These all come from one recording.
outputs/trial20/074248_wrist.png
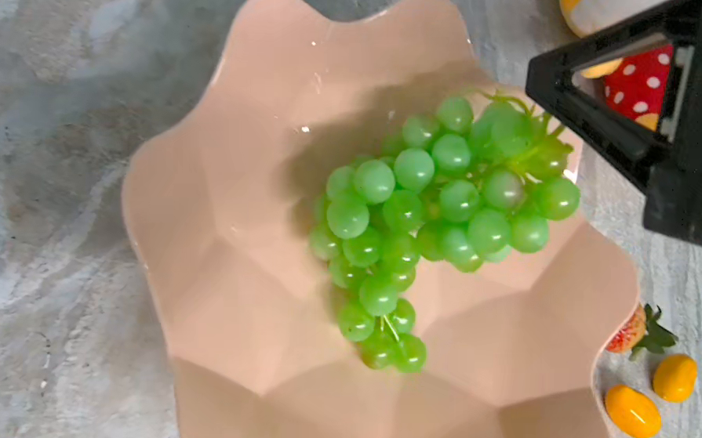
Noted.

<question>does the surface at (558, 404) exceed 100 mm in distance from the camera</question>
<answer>Yes.</answer>
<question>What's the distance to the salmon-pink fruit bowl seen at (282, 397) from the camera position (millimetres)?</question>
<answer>232 mm.</answer>
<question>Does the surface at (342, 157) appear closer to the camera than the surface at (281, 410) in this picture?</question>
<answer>No.</answer>
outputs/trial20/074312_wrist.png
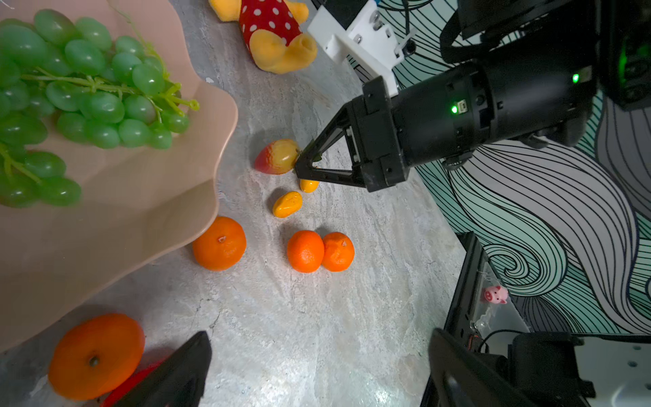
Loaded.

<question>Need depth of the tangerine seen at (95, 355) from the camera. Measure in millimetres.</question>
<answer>128 mm.</answer>
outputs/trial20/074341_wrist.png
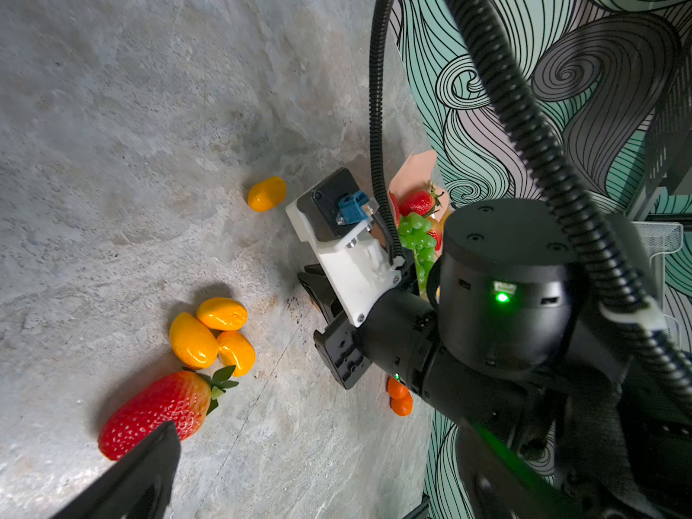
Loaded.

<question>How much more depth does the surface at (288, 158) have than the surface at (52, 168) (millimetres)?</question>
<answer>145 mm.</answer>
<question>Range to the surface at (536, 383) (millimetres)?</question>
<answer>144 mm.</answer>
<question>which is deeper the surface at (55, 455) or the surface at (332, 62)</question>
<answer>The surface at (332, 62).</answer>
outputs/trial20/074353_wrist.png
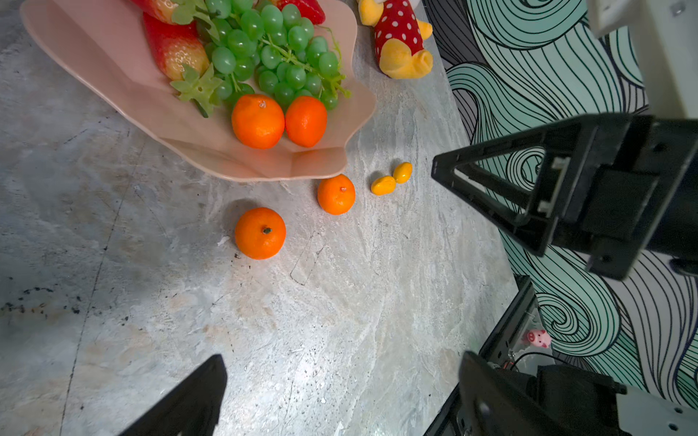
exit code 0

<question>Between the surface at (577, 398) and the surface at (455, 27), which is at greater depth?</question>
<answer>The surface at (455, 27).</answer>
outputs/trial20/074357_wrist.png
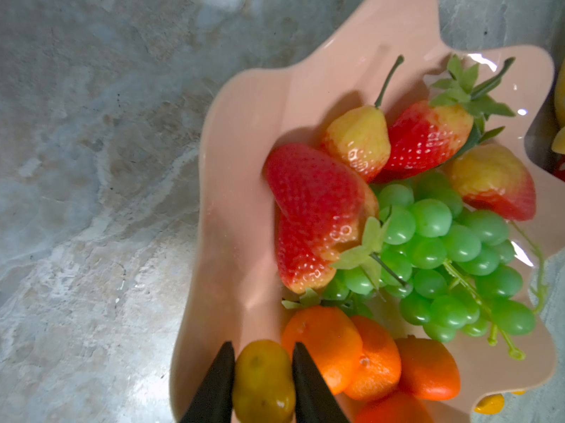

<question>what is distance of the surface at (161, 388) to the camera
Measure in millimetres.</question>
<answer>137 mm.</answer>
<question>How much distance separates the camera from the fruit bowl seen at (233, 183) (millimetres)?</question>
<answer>97 mm.</answer>
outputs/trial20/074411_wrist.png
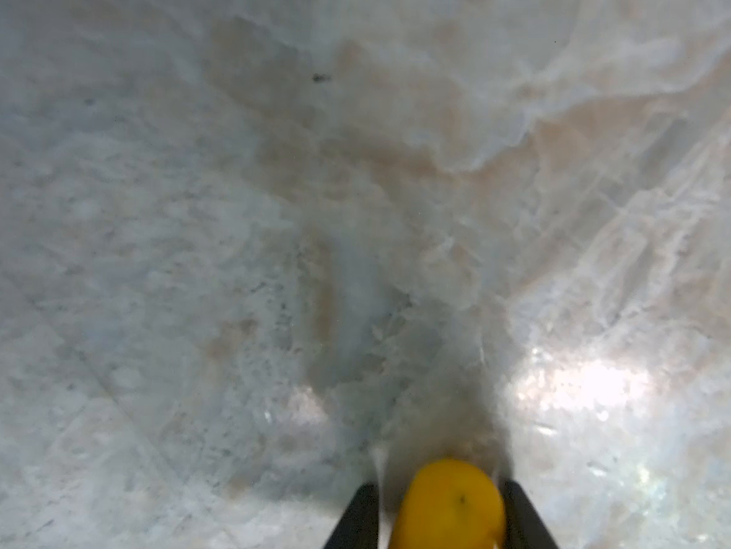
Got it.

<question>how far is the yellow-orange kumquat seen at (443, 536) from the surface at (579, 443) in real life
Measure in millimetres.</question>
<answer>35 mm.</answer>
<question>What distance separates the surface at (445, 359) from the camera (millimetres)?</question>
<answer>83 mm.</answer>
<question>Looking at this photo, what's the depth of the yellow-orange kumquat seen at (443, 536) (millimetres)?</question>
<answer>80 mm.</answer>
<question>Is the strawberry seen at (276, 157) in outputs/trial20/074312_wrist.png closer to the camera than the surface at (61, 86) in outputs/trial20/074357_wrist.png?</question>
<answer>No.</answer>
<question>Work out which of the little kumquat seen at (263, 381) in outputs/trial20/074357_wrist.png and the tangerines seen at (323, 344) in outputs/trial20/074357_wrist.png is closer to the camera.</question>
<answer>The little kumquat.</answer>
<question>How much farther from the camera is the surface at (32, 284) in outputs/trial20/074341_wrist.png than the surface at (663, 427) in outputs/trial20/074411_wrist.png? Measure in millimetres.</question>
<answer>44 mm.</answer>
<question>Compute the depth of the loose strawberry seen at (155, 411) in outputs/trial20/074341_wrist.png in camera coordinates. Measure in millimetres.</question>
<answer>154 mm.</answer>
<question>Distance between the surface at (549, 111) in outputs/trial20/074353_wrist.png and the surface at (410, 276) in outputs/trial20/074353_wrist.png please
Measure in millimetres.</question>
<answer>449 mm.</answer>
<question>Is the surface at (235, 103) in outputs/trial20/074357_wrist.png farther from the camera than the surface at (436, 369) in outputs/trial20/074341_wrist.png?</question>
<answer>No.</answer>
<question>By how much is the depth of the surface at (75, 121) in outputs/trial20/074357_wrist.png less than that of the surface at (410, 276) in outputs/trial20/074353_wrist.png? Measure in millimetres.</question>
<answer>229 mm.</answer>
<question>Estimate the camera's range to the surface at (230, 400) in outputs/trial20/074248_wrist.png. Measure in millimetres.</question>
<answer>204 mm.</answer>
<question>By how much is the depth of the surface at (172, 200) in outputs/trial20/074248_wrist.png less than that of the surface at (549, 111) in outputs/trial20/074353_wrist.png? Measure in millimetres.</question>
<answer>282 mm.</answer>
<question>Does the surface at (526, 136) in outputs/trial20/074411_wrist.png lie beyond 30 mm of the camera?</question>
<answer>Yes.</answer>
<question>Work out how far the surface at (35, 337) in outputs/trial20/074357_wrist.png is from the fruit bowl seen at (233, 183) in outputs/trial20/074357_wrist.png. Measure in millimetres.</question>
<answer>130 mm.</answer>
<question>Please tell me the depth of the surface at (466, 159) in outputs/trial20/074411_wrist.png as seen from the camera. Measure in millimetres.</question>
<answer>68 mm.</answer>
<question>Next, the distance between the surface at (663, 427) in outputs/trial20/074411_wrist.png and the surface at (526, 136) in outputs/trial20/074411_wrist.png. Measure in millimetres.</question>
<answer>68 mm.</answer>
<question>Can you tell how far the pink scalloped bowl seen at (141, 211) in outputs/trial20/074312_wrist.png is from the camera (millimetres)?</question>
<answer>165 mm.</answer>
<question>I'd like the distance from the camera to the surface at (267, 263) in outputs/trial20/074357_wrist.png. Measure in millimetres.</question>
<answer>134 mm.</answer>
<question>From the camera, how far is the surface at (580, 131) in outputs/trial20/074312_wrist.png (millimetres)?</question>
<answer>140 mm.</answer>
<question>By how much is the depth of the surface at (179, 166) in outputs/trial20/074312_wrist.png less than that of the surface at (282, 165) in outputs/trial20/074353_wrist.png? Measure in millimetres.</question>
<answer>27 mm.</answer>
